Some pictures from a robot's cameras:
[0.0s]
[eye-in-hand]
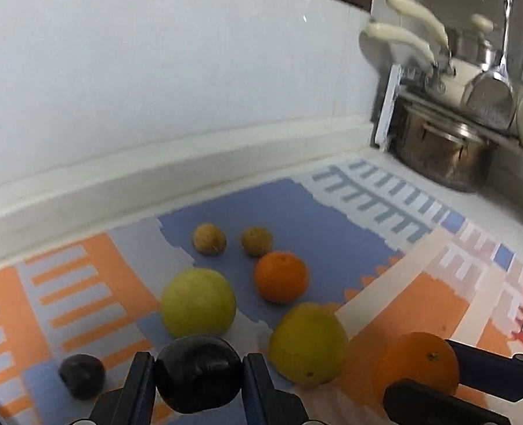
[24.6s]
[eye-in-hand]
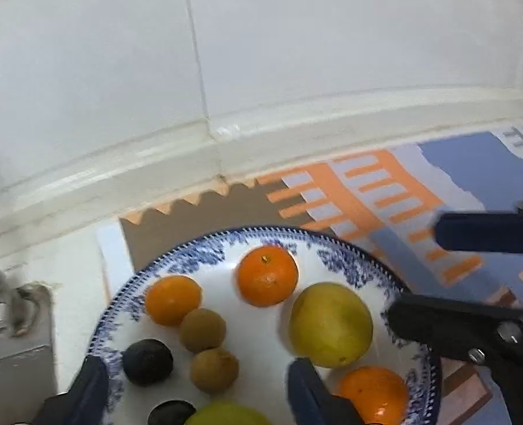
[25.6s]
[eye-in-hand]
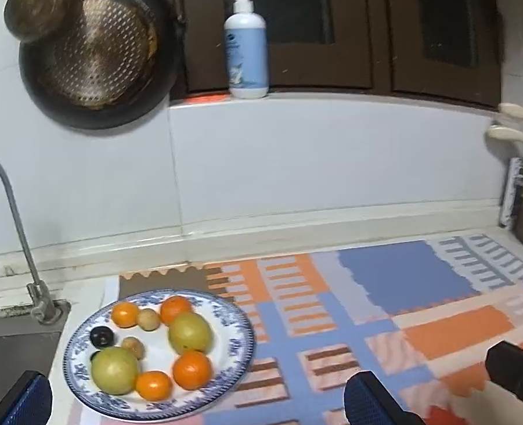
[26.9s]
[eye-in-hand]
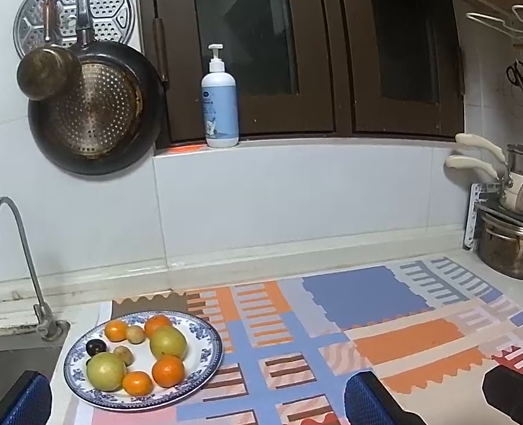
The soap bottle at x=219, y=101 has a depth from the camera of 0.585 m.
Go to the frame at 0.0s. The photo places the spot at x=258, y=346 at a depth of 0.222 m.
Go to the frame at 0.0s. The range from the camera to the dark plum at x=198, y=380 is 0.102 m.
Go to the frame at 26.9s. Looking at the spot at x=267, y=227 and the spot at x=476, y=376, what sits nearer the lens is the spot at x=476, y=376.
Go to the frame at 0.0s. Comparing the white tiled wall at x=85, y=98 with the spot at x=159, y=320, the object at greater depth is the white tiled wall at x=85, y=98.
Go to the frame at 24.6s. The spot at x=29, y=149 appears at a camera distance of 0.259 m.
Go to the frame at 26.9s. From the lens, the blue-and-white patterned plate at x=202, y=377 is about 0.379 m away.
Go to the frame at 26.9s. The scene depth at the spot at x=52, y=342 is 0.481 m.
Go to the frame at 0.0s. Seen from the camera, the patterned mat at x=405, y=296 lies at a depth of 0.293 m.
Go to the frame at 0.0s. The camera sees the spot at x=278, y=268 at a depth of 0.249 m.
